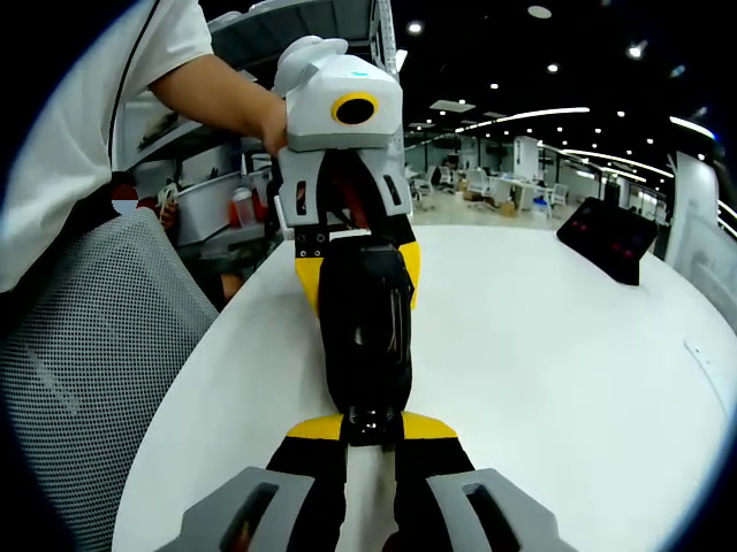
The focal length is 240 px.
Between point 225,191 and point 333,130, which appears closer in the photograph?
point 333,130

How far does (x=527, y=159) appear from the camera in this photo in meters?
4.246

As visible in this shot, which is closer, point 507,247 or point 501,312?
point 501,312

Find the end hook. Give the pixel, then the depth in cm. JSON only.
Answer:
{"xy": [371, 423], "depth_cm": 11.0}

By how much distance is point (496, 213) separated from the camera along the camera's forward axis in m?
3.826

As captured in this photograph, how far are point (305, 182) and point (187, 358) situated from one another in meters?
0.204

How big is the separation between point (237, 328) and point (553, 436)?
272 millimetres

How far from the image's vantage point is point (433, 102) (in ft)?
13.108

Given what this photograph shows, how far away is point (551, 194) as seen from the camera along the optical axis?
3949mm

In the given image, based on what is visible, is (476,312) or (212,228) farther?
(212,228)

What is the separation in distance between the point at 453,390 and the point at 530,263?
26.1 cm

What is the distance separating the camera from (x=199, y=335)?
215mm

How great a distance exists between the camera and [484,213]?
3786 mm

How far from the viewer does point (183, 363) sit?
18.1 centimetres

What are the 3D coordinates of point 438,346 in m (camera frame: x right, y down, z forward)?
(0.050, 0.043, 0.178)

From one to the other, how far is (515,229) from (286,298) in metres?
0.485

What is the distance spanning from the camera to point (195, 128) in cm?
68.5

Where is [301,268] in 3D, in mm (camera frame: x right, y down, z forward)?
(-45, -14, 151)
